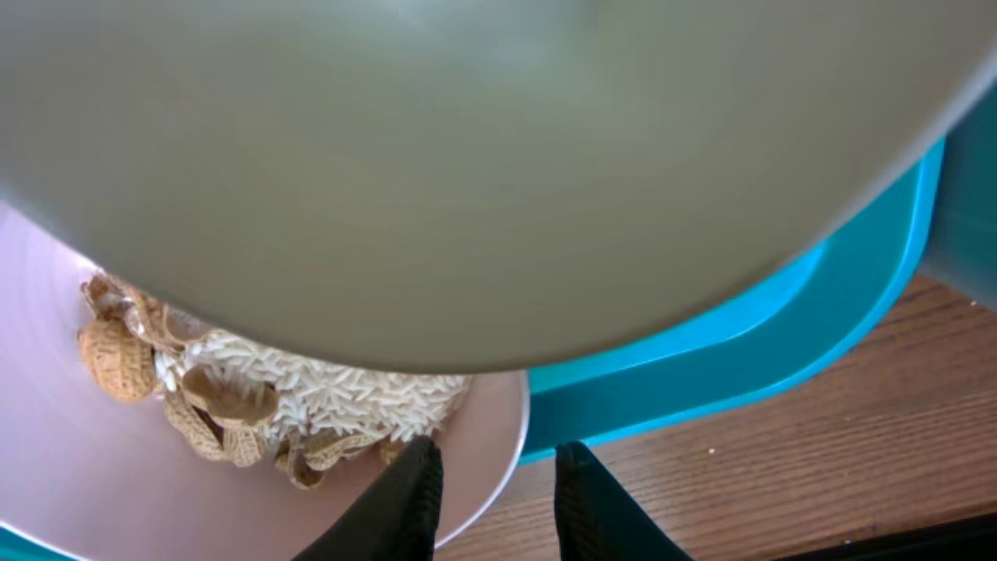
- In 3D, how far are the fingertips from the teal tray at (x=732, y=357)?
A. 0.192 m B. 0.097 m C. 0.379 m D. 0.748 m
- B
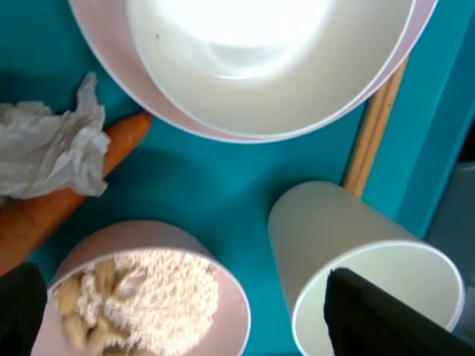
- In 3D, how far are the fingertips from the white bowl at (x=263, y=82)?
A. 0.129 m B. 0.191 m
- A
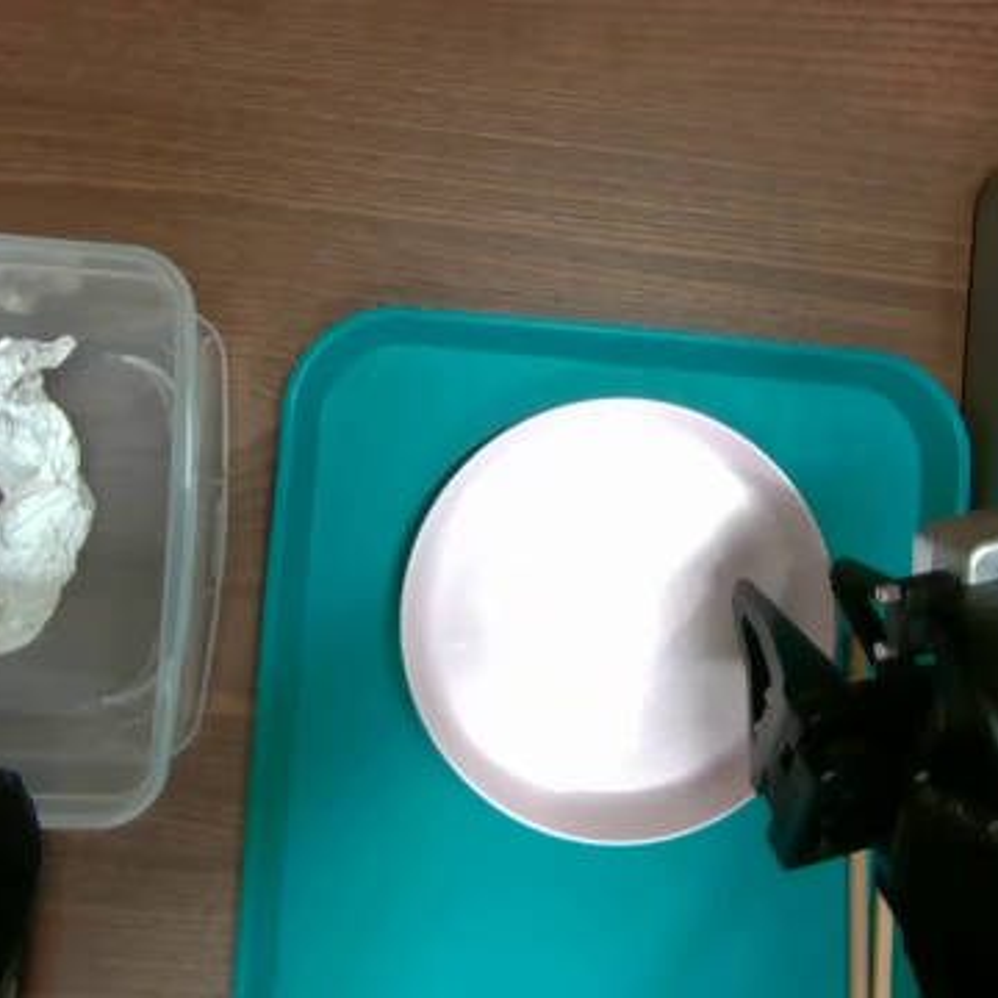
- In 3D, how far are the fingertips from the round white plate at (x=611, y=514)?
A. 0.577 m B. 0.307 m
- B
